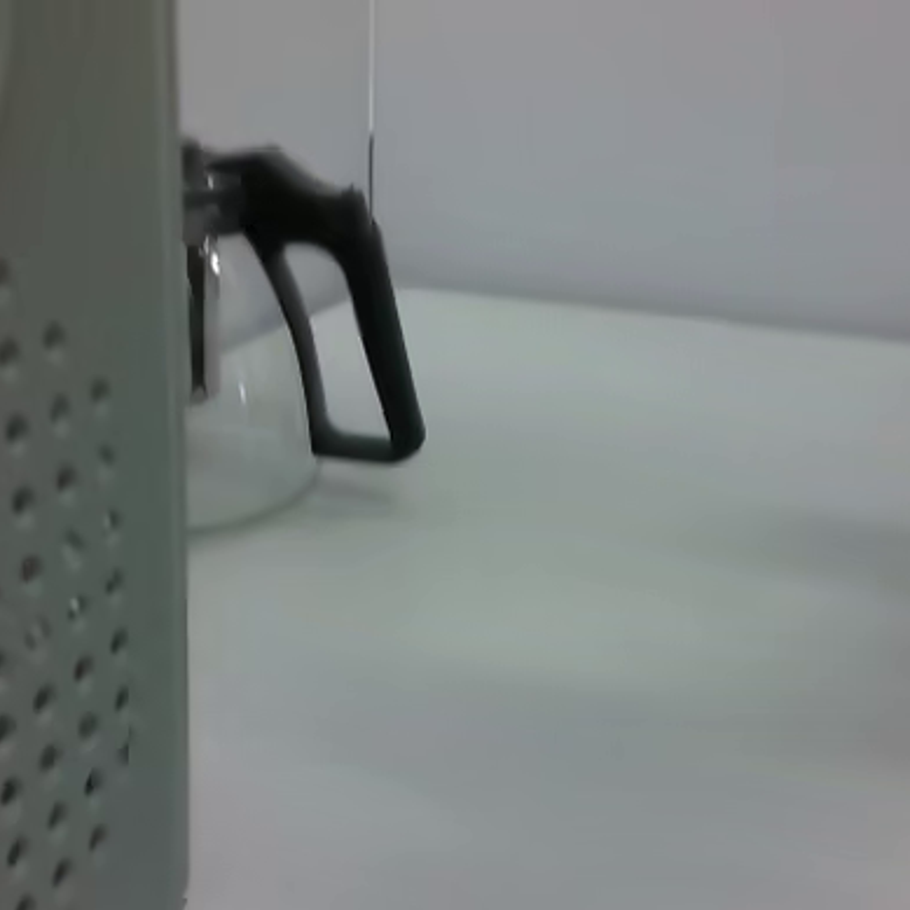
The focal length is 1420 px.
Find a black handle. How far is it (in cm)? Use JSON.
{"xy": [291, 209], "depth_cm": 45.8}
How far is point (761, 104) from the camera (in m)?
0.755
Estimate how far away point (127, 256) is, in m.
0.213
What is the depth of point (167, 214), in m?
0.222
